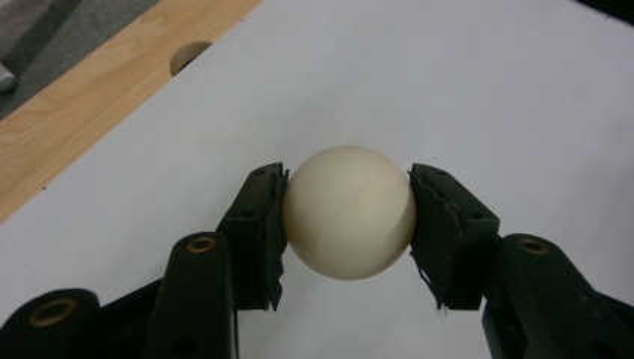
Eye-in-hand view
Operator: How far does the cream ball at (349, 213) sit from the point at (85, 54)?
A) 133.0 cm
B) 331.7 cm
C) 523.9 cm
D) 210.0 cm
Robot: A
Operator: What's the z-distance of the cream ball at (349, 213) from the camera?
A) 5.1 cm
B) 7.4 cm
Robot: B
Operator: Straight-line distance, the point at (103, 178) to the point at (45, 29)?
A) 246.0 cm
B) 128.6 cm
C) 67.2 cm
Robot: B
Operator: In this picture, how far from the camera is the point at (335, 186)?
A) 1.8 cm
B) 7.4 cm
C) 3.7 cm
Robot: B
Operator: Range to the point at (518, 115)?
A) 25.0 cm
B) 7.7 cm
C) 13.9 cm
Robot: A
Operator: From the camera's point of view, is the point at (45, 29) or the point at (183, 226) farther away?
A) the point at (45, 29)
B) the point at (183, 226)
Robot: A
Operator: What is the depth separation between the point at (103, 178) and the point at (85, 54), the farther of the two?
A) 83.9 cm
B) 38.6 cm
C) 396.5 cm
D) 182.4 cm
Robot: A
